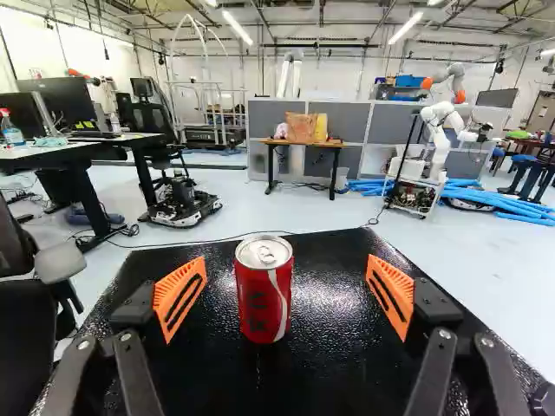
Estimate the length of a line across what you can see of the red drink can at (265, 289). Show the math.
Real span ≈ 5.1 cm
Edges: (237, 289), (290, 289)
Apparent span = 290 - 237 = 53 px
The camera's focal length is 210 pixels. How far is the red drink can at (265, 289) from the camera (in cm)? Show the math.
Distance from the camera = focal length * real span / apparent span = 210 * 5.1 / 53 = 20.2 cm
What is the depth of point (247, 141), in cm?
315.9
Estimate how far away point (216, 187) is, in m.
3.08
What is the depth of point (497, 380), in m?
0.08
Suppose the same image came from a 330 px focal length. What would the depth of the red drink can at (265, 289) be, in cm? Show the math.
Distance from the camera = focal length * real span / apparent span = 330 * 5.1 / 53 = 31.8 cm
